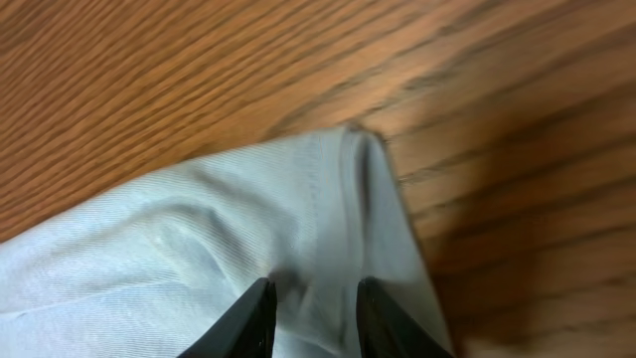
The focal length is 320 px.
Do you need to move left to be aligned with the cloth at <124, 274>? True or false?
True
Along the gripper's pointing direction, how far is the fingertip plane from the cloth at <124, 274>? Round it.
The forward offset of the cloth at <124, 274> from the gripper's fingertips along the gripper's axis is 0.04 m.
